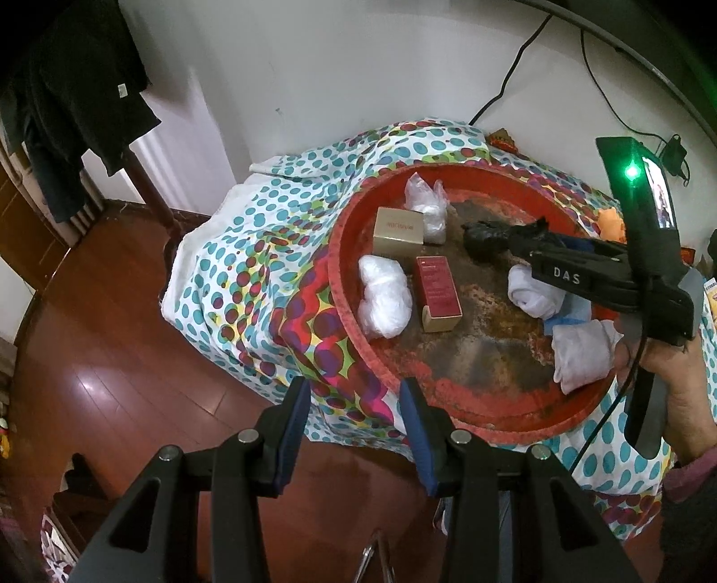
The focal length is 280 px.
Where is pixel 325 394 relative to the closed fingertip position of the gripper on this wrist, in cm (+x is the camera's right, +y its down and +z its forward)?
(-3.2, 6.0, 16.4)

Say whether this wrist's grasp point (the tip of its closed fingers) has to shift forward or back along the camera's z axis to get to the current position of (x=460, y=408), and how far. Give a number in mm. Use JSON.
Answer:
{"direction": "forward", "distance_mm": 74}

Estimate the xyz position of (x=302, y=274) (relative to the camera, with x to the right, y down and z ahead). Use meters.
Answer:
(-0.054, -0.037, 0.289)

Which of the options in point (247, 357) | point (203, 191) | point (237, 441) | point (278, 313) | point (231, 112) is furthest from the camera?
point (203, 191)

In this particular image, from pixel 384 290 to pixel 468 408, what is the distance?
12.0 cm

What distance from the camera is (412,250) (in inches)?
9.47

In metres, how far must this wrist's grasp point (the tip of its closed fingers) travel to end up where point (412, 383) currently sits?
0.03

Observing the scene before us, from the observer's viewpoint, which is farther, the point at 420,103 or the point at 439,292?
the point at 420,103

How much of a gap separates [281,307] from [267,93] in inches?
22.87

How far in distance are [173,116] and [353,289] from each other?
3.140 ft

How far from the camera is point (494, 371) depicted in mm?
218

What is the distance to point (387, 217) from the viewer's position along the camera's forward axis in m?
0.25

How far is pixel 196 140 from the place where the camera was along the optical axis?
0.69 metres

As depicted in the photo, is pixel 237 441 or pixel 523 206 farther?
pixel 523 206

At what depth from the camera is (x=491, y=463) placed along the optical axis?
0.06 meters

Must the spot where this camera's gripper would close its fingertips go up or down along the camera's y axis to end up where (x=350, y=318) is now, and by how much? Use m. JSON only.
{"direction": "up", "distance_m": 0.028}

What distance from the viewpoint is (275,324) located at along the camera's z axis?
0.27m

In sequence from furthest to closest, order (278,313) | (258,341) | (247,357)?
(247,357) → (258,341) → (278,313)

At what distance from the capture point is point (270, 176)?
23.76 inches

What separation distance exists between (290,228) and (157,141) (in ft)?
3.00

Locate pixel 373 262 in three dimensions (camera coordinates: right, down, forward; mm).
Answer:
(16, -39, 228)

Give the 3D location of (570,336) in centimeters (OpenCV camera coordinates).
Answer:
(18.7, 2.3, 18.2)

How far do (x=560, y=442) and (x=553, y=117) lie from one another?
0.51 metres

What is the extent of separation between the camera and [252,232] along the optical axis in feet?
1.47

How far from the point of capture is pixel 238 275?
1.348 ft

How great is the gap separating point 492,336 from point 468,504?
21.2cm
